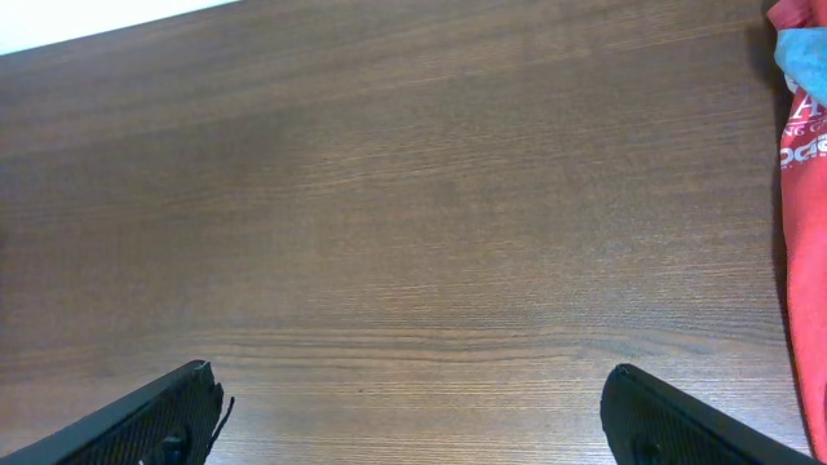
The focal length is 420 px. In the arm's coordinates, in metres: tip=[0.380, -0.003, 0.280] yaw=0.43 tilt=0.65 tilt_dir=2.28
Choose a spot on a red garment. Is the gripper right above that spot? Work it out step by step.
Red garment: at (804, 194)
Spot straight below the gripper: (475, 332)
Offset right in the image ≈ 0.259 m
Offset up in the image ≈ 0.110 m
Image right, in the arm's axes = (cos(yaw), sin(yaw)) = (cos(0.43), sin(0.43)) = (0.909, 0.417)
Image up, in the arm's axes = (-sin(yaw), cos(yaw)) = (-0.417, 0.909)
Move = offset right * image right + offset up * image up = 0.259 * (0.909, 0.417) + 0.110 * (-0.417, 0.909) = (0.190, 0.208) m
New position = tip + move = (0.380, -0.003) + (0.190, 0.208) = (0.570, 0.205) m
Distance to move = sqrt(0.190^2 + 0.208^2) = 0.282 m
Lined up (within 0.02 m)? 0.282 >= 0.02, so no
